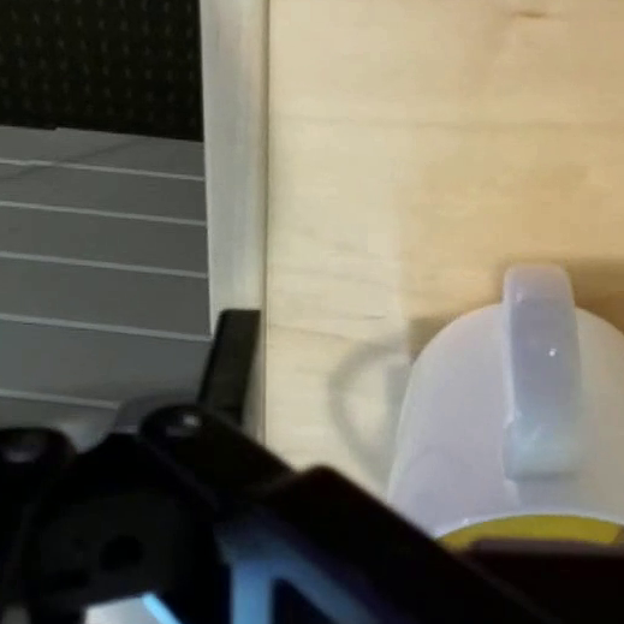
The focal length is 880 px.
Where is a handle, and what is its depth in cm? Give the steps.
Location: (544, 379)
Opposite edges: (504, 372), (580, 371)
Apparent size = sqrt((580 - 504)^2 + (372 - 371)^2) = 76 px
Physical size: about 2.0 cm
Distance = focal length * physical size / apparent size = 880 * 2.0 / 76 = 23.2 cm
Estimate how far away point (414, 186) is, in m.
0.283
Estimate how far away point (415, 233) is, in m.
0.292
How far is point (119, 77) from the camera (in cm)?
109.6
